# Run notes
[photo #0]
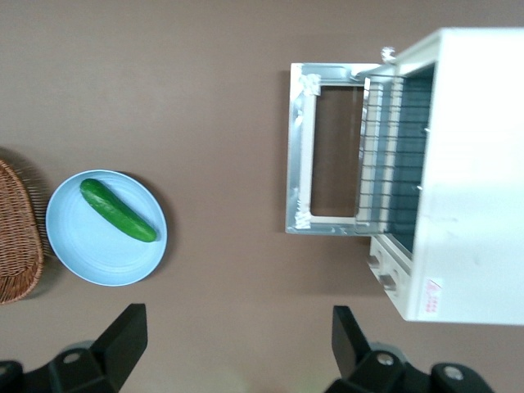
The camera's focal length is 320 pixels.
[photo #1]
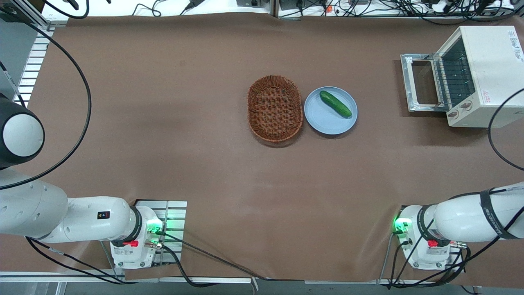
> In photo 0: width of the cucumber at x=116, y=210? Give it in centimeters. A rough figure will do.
Approximately 4 cm
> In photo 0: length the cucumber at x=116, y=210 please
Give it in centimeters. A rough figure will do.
Approximately 16 cm
